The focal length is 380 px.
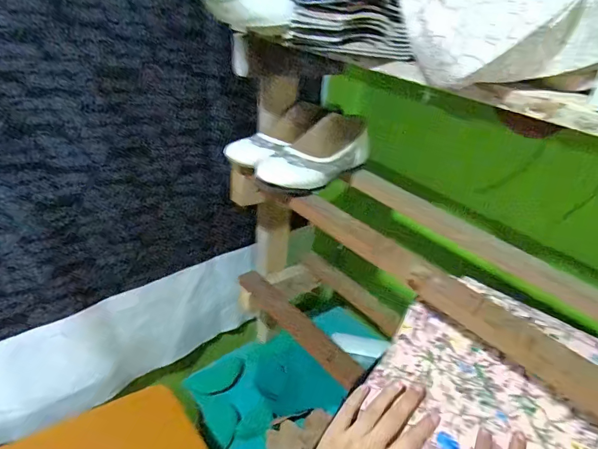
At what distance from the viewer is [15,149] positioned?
53.6cm

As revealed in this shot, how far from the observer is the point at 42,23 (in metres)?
0.493

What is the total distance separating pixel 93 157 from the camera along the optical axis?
1.938ft

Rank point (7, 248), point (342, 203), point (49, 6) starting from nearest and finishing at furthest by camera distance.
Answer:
1. point (49, 6)
2. point (7, 248)
3. point (342, 203)

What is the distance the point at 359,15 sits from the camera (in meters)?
0.391

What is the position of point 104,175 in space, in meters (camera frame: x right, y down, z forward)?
(-0.294, -0.075, 0.612)

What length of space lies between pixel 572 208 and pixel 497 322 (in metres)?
0.442

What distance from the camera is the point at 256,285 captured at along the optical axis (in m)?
0.777

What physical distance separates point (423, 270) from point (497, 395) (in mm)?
157

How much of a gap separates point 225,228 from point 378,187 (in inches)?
13.29

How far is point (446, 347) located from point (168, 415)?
50.8cm

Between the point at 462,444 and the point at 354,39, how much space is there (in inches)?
16.86

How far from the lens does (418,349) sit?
1.465 feet

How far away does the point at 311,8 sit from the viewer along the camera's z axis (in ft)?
1.334

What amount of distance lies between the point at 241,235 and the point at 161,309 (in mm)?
218

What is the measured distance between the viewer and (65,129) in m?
0.557

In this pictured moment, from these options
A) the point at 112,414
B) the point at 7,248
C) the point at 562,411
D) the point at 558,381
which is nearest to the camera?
the point at 558,381

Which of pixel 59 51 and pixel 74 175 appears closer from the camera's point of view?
pixel 59 51

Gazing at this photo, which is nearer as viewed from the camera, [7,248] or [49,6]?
[49,6]

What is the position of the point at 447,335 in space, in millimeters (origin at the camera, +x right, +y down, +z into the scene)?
(185, 139, 460)

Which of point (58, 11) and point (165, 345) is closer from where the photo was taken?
point (58, 11)

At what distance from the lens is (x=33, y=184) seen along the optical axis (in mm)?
563

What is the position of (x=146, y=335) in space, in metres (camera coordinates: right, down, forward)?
(-0.304, 0.223, 0.800)
